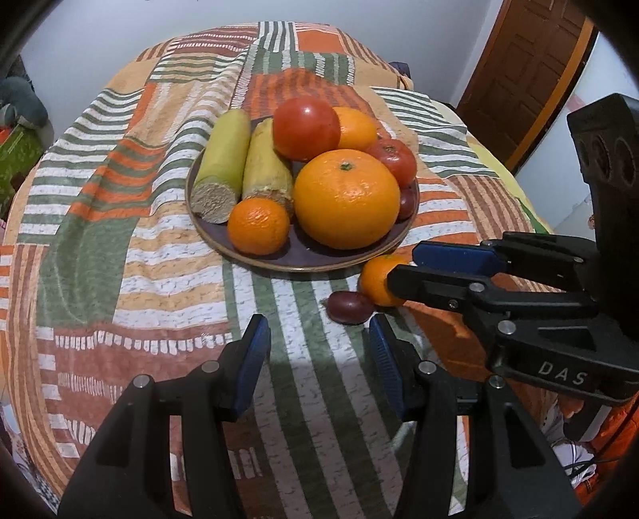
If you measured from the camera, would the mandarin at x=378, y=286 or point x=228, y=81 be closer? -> the mandarin at x=378, y=286
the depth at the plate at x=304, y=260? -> 15.2 cm
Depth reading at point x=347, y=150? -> 14.8 cm
